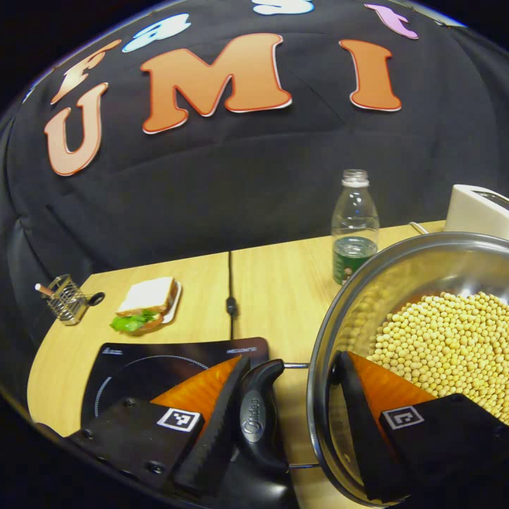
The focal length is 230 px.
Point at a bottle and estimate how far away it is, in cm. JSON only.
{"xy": [355, 218], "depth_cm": 26.8}
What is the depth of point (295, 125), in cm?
39.7
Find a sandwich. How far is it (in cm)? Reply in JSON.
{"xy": [148, 302], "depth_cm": 32.6}
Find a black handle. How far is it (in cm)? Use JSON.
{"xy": [257, 414], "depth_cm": 8.0}
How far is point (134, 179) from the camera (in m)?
0.415
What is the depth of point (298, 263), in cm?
48.4
